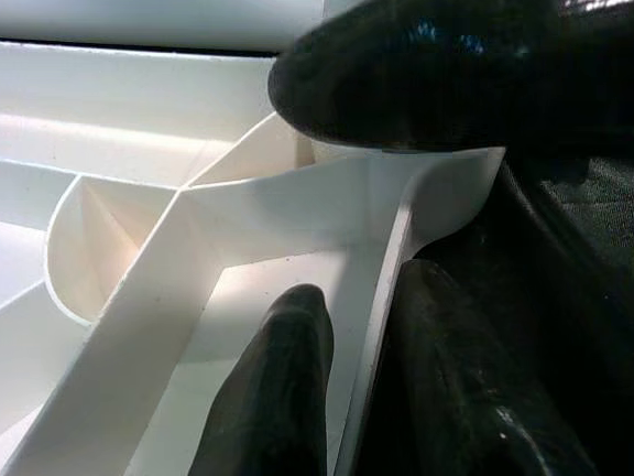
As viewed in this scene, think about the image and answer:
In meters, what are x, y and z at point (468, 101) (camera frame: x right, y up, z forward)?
(0.024, 0.021, 0.070)

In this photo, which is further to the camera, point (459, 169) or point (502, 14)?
point (459, 169)

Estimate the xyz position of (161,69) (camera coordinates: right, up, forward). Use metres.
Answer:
(-0.053, 0.057, 0.152)

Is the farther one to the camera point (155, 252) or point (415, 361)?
point (155, 252)

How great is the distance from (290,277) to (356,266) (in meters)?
0.020

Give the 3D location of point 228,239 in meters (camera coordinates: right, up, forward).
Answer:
(-0.027, -0.001, 0.137)

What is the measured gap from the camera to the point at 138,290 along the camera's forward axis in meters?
0.109

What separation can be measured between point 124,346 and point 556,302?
10.4 centimetres

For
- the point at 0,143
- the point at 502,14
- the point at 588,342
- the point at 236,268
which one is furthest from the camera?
the point at 0,143

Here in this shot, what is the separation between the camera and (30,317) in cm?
11.4

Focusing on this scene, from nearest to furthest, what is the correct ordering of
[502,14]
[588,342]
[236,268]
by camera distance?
1. [502,14]
2. [588,342]
3. [236,268]

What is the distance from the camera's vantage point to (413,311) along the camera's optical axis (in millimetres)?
78

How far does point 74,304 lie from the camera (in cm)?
11.1

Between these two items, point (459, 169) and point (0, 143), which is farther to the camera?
point (0, 143)

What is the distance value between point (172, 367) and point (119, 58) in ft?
0.352

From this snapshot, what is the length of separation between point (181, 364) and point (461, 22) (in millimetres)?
108

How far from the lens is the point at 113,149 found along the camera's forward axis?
189 mm

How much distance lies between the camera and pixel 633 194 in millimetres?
121

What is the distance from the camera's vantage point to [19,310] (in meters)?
0.113

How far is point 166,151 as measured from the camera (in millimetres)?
182

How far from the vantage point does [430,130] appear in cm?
7.5

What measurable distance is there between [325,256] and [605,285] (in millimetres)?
74
